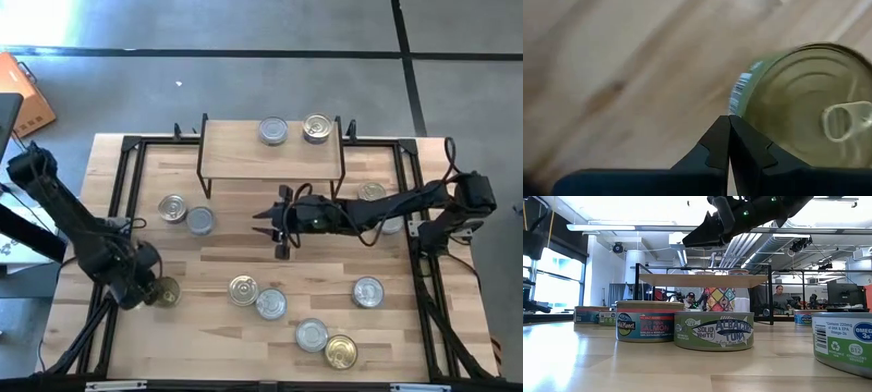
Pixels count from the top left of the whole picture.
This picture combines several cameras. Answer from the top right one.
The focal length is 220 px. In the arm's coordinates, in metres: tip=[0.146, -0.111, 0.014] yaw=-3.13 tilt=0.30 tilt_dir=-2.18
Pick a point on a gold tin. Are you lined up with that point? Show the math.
Gold tin: at (809, 107)
Spot straight below the gripper: (718, 114)
Offset right in the image ~ 0.038 m
Offset up in the image ~ 0.010 m
Image right, in the arm's axes = (cos(yaw), sin(yaw)) = (cos(-3.13), sin(-3.13)) = (-1.000, -0.012)
Image up, in the arm's axes = (-sin(yaw), cos(yaw)) = (0.012, -1.000)
Move = offset right * image right + offset up * image up = 0.038 * (-1.000, -0.012) + 0.010 * (0.012, -1.000) = (-0.038, -0.010) m
New position = tip + move = (0.146, -0.111) + (-0.038, -0.010) = (0.108, -0.121) m
Length of the move = sqrt((-0.038)**2 + (-0.010)**2) = 0.039 m
Lined up (within 0.02 m)? 0.039 >= 0.02, so no
